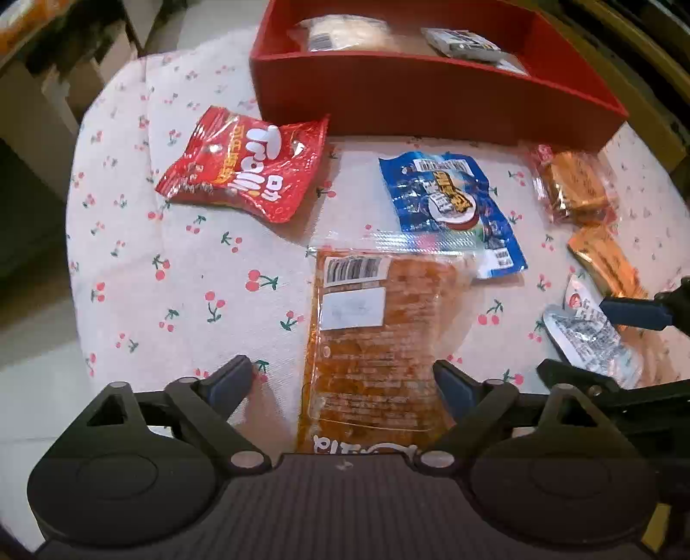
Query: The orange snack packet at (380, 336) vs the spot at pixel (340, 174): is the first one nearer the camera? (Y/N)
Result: Y
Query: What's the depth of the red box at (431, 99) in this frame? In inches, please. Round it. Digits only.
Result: 7
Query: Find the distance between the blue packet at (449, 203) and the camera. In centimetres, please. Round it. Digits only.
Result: 17
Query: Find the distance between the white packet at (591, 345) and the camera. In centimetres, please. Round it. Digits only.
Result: 15
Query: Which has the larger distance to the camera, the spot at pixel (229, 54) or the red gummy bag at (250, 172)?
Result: spot at pixel (229, 54)
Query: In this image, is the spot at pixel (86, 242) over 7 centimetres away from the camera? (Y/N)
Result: Y
